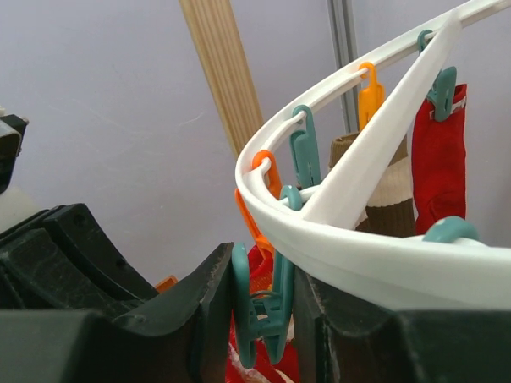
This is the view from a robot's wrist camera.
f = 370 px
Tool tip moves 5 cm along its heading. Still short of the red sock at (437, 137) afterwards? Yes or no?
yes
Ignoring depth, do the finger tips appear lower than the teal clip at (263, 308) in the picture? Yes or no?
no
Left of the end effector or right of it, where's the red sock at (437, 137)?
right
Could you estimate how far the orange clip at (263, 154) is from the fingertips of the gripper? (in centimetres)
4.7
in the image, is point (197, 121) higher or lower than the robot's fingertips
higher
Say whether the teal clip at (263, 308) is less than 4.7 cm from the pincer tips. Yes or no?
yes
